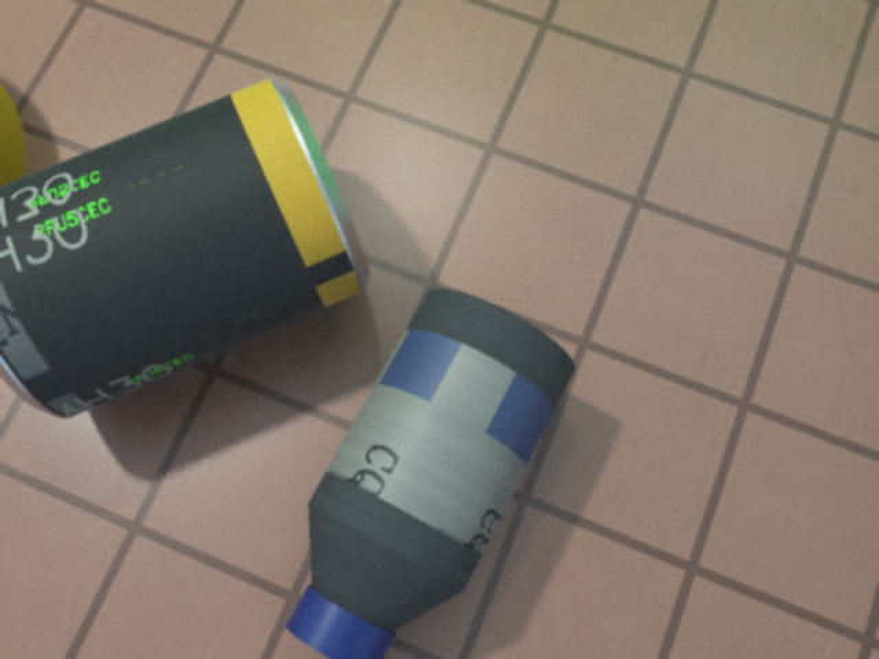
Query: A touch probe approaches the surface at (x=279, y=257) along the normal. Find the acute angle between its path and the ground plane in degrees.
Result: 41
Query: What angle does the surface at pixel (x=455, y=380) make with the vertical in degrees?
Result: 84
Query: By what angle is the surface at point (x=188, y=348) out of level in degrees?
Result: 80
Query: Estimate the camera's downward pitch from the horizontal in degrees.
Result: 74
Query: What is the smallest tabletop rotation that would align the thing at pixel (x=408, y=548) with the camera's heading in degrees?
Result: 32
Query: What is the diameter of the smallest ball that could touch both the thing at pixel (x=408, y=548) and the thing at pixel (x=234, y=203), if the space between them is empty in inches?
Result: 0.7
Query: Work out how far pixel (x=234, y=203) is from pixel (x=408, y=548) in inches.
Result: 4.2
